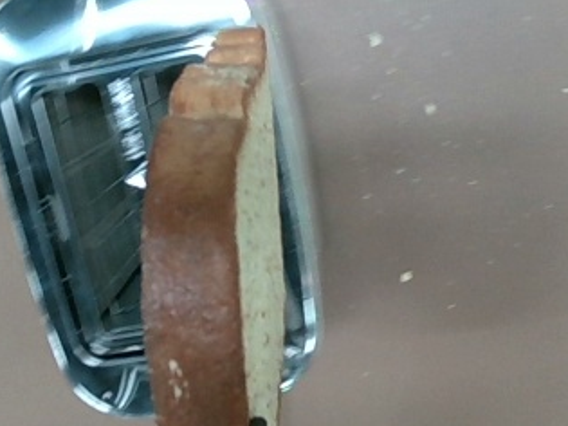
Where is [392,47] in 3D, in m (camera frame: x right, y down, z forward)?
(0.079, -0.121, 0.511)

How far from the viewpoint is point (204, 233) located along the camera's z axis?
0.128m

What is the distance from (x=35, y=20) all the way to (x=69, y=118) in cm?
5.1

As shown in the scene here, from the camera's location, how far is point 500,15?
501mm

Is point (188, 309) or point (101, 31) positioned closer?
point (188, 309)

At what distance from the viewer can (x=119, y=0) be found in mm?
331

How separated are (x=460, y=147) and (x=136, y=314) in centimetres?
27.9

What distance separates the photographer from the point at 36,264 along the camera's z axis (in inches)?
14.45

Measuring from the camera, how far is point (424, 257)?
1.813ft

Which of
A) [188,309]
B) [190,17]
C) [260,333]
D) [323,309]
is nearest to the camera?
[188,309]

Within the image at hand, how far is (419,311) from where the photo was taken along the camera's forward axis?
1.853 ft

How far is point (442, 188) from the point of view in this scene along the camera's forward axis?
0.537 meters

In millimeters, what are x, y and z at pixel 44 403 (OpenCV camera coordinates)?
(-209, 165, 604)

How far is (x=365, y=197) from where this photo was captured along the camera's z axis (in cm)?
54.2

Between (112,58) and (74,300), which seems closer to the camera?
(112,58)

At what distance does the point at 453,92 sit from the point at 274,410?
37.4 cm

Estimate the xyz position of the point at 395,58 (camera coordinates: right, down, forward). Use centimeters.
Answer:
(8.2, -11.3, 51.3)

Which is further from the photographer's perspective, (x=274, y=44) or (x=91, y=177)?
(x=274, y=44)

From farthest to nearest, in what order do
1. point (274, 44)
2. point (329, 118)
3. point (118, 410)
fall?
point (329, 118)
point (274, 44)
point (118, 410)

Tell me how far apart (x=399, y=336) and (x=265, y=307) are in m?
0.422

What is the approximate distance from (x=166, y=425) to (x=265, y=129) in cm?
7.3

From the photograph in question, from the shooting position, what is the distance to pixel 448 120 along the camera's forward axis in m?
0.523

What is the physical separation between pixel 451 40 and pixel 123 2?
26.6cm
